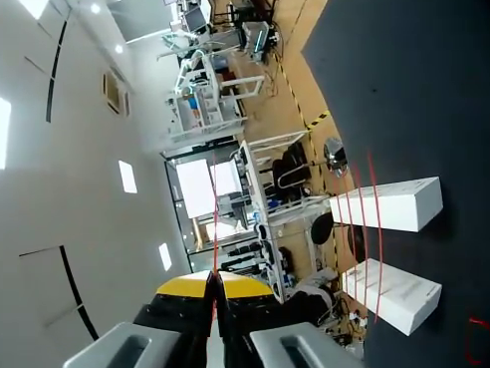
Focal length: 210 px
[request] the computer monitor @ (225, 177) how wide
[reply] Close to 0.284 m.
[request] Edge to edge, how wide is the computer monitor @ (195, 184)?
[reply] It's about 0.355 m across.
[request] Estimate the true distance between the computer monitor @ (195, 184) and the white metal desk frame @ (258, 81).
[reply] I get 1.865 m.
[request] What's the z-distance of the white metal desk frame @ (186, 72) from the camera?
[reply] Around 2.538 m.
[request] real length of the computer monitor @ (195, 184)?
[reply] Probably 0.609 m.
